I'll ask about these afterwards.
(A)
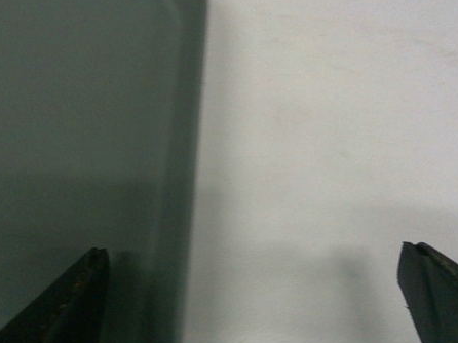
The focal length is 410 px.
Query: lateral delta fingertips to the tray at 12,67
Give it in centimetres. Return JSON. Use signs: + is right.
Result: {"right_cm": -7.5}
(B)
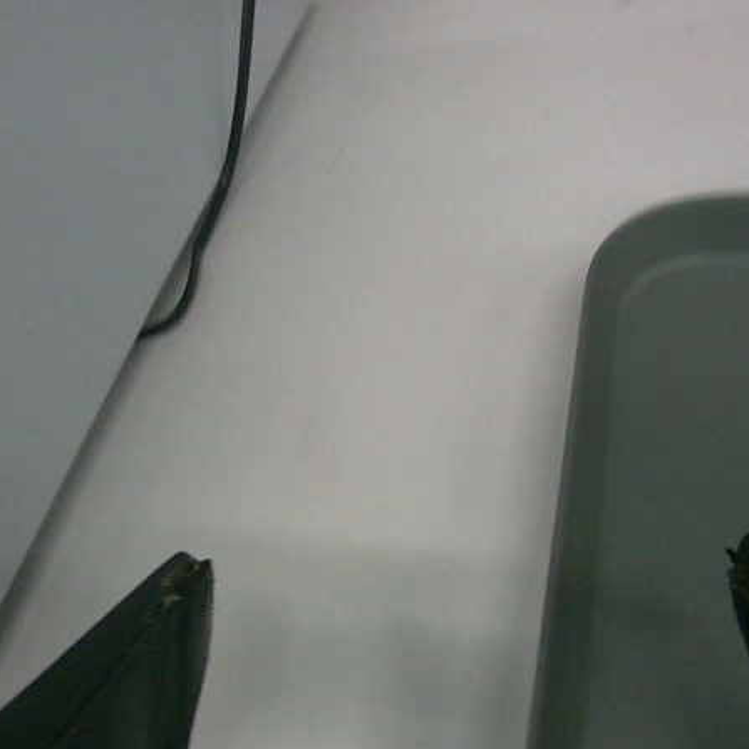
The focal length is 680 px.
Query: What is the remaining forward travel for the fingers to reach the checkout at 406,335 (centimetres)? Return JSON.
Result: {"estimate_cm": 13.0}
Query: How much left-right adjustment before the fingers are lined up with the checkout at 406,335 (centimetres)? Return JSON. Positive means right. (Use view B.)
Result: {"right_cm": -0.6}
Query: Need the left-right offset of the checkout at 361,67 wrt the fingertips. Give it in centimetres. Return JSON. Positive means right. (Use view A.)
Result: {"right_cm": 4.6}
